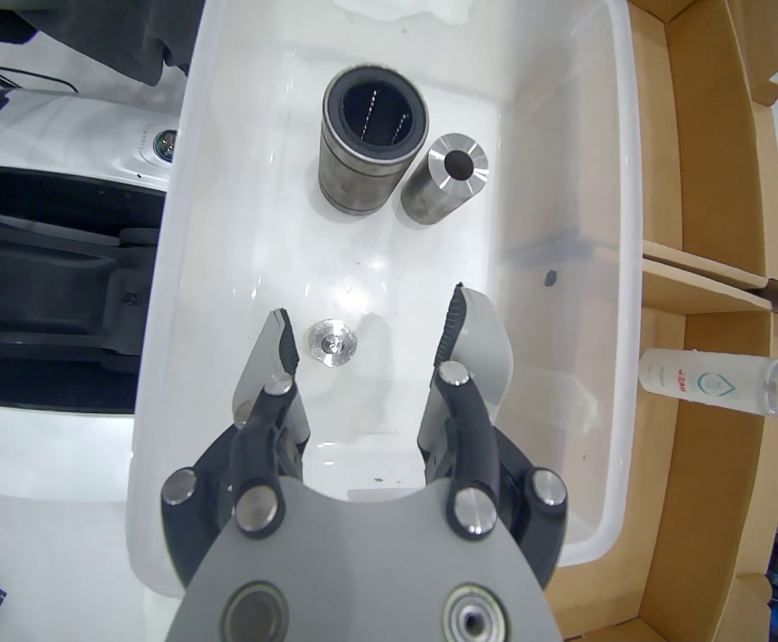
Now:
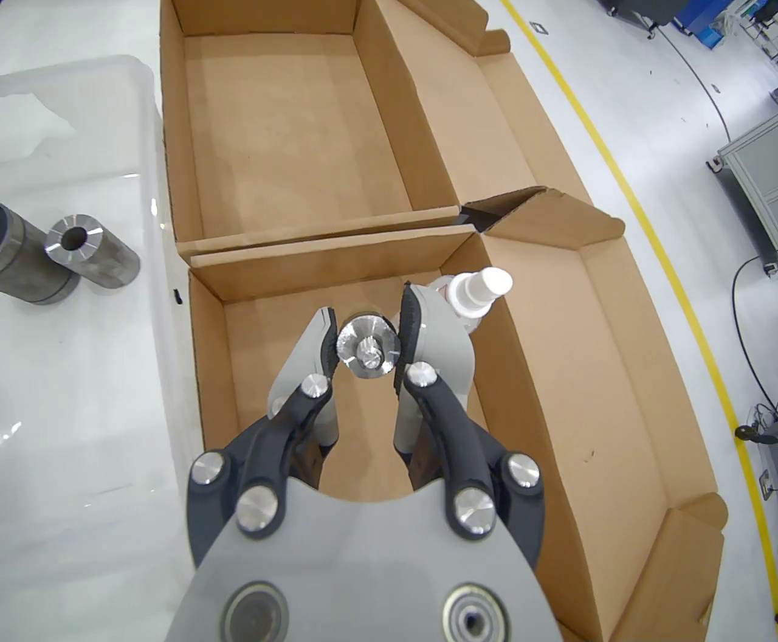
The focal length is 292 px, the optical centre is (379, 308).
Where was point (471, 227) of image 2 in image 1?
[767, 304]
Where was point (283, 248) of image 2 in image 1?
[659, 269]
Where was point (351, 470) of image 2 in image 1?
hidden
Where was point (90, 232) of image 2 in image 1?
[478, 169]
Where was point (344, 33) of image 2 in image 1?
[660, 18]
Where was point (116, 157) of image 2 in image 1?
[460, 66]
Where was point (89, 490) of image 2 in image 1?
[354, 429]
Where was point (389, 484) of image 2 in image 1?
hidden
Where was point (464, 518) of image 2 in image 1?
on the gripper
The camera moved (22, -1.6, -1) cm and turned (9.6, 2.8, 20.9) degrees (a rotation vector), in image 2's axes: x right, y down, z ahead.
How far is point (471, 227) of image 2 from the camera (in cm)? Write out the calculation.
Same point in image 1: (767, 304)
Lens distortion: too large to triangulate
Depth by eye ≈ 23.4 cm
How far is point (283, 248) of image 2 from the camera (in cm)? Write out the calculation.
Same point in image 1: (659, 269)
Lens distortion: too large to triangulate
Depth by eye ≈ 19.8 cm
